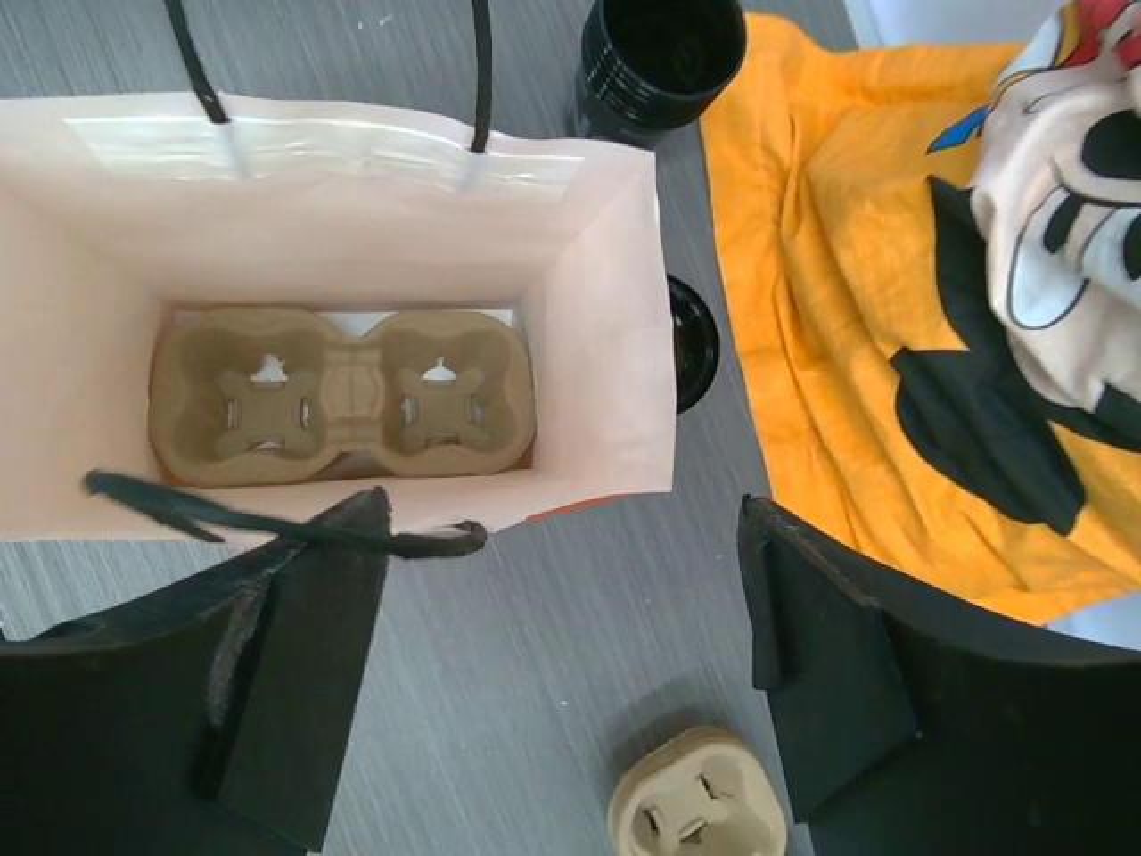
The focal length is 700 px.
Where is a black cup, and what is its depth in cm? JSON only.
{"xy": [660, 57], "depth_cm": 45.6}
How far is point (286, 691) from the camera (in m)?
0.10
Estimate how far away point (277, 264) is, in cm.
33.9
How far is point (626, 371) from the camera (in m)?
0.26
